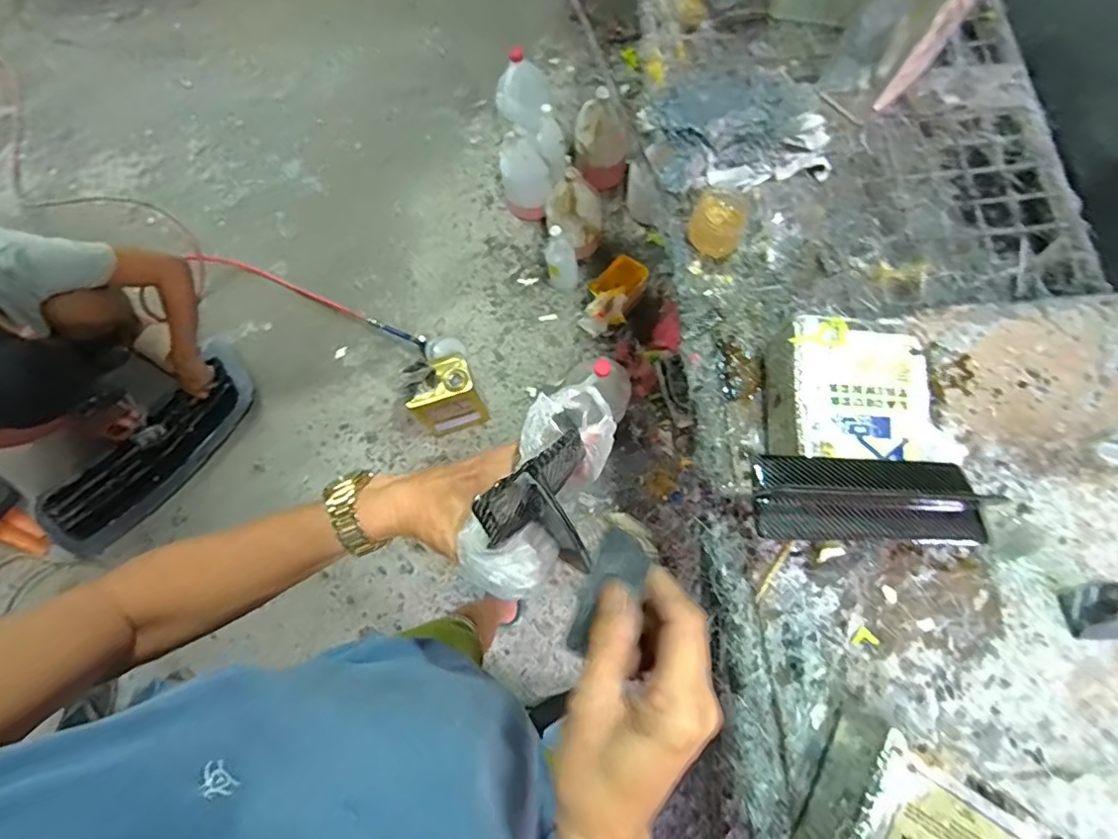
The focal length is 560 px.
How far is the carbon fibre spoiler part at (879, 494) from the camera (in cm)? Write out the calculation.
Opposite edges: (754, 488), (1007, 499)
True size: about 27.6 cm
Size in the image = sqrt((1007 - 754)^2 + (499 - 488)^2) = 253 px
Distance = focal length * true size / size in the image = 560 * 27.6 / 253 = 61.1 cm
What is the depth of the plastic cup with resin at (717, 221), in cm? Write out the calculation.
Opposite edges: (716, 190), (716, 261)
True size: about 10.5 cm
Size in the image = 261 - 190 = 71 px
Distance = focal length * true size / size in the image = 560 * 10.5 / 71 = 82.8 cm
